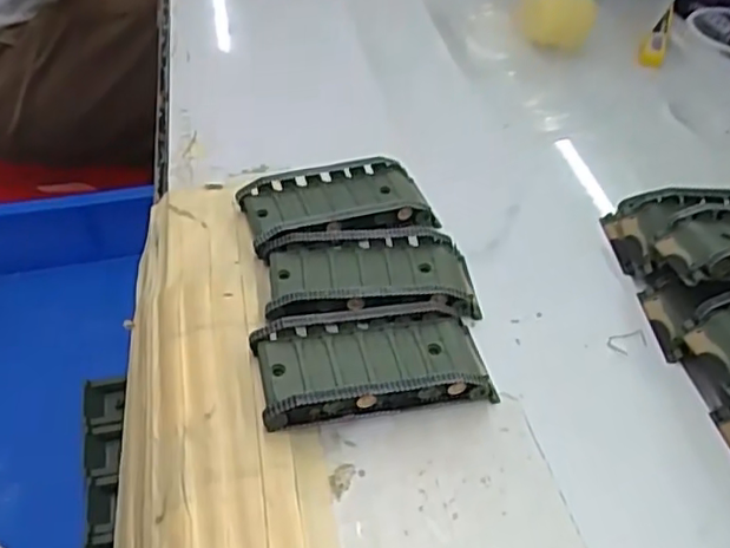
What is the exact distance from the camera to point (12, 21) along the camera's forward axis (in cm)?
74.8

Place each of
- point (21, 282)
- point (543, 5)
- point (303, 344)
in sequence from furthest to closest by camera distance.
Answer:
point (21, 282)
point (543, 5)
point (303, 344)

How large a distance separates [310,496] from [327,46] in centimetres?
39.3

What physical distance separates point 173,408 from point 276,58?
347 millimetres

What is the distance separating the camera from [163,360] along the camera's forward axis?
307mm

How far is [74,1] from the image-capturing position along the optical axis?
29.19 inches

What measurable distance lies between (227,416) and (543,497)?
0.126m

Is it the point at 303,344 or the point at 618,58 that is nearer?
the point at 303,344

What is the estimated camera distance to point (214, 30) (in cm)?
52.4

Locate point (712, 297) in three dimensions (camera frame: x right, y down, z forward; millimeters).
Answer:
(153, 10, 319)

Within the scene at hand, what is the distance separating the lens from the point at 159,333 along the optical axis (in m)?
0.318

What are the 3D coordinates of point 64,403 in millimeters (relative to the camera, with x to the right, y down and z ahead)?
(-236, 101, 570)

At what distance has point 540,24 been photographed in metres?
0.505

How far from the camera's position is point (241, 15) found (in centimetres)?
55.3

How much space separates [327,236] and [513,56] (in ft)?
0.873

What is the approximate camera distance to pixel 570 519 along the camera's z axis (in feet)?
0.894

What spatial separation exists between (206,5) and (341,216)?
0.278 meters

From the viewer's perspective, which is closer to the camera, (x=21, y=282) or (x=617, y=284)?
(x=617, y=284)

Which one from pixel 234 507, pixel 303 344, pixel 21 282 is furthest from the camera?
pixel 21 282

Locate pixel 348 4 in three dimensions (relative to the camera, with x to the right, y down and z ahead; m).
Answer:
(-0.012, -0.200, 0.539)

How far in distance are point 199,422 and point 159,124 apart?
235 mm

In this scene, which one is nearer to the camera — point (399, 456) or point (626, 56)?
point (399, 456)

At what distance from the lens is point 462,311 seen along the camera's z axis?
1.085 ft
